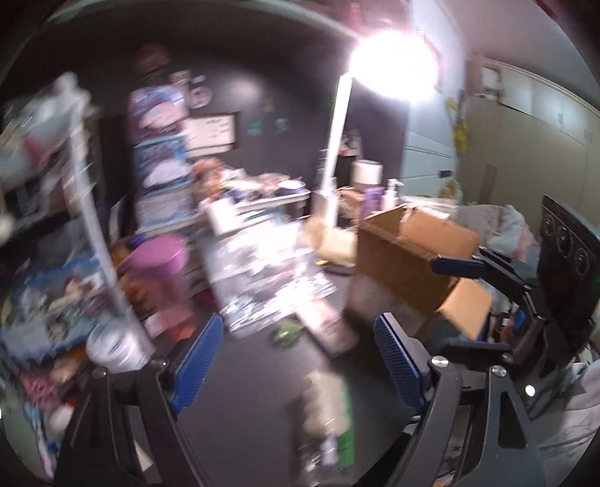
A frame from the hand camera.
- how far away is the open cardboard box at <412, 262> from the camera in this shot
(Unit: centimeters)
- About 25 cm
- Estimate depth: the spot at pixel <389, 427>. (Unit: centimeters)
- About 22 cm
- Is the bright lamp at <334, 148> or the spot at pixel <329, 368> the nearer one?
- The spot at pixel <329, 368>
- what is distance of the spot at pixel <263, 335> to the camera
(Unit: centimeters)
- About 35 cm
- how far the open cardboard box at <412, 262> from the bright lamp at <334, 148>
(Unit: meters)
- About 0.37 m
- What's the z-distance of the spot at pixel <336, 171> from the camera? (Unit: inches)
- About 28 in
